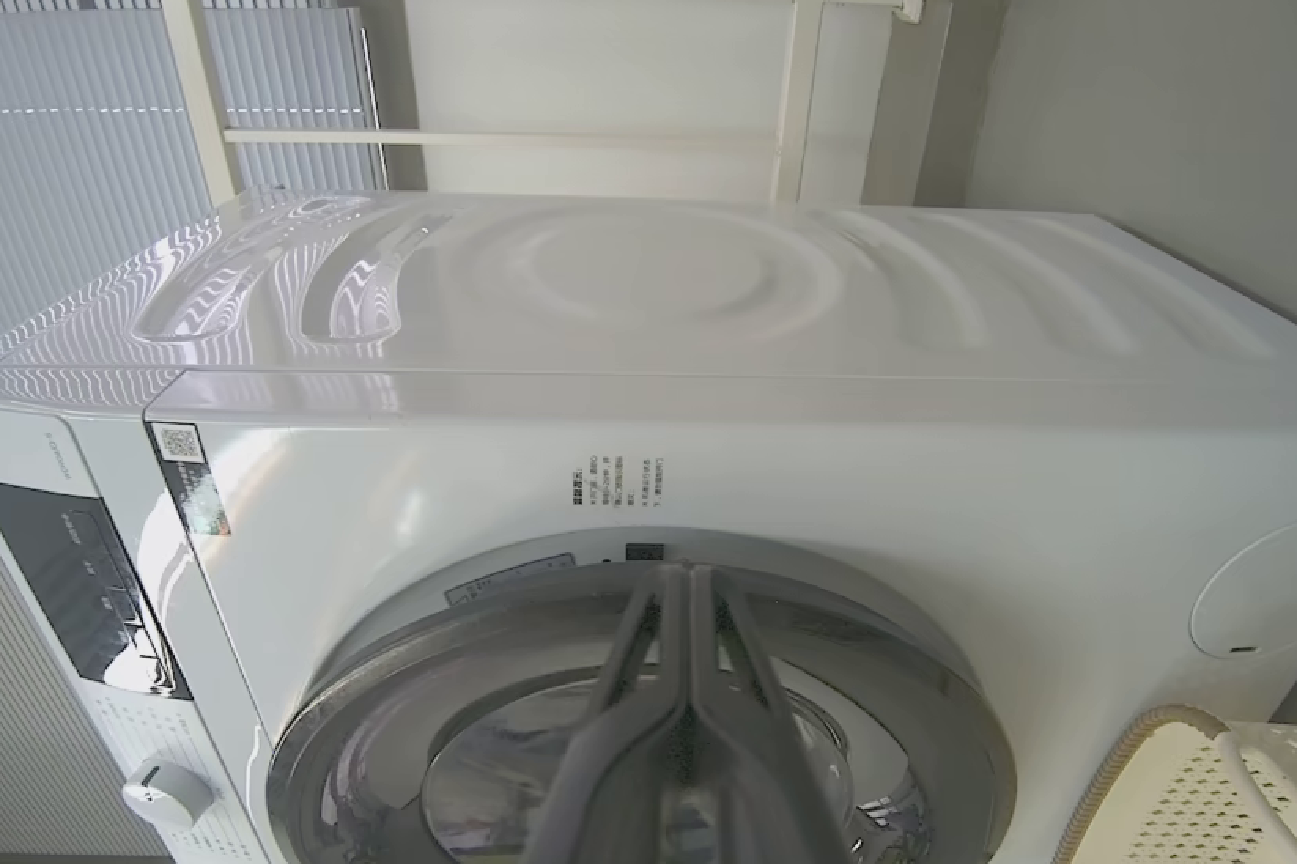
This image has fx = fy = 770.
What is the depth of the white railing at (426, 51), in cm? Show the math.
Real size ≈ 78.9 cm
Endpoints: (172, 51), (817, 51)
Size in pixels = 817 − 172 = 645 px
Depth = focal length × real size ÷ size in pixels = 770 × 78.9 ÷ 645 = 94.2 cm
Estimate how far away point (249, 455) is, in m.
0.370
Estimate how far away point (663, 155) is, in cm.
107.4
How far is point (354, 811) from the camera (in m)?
0.465
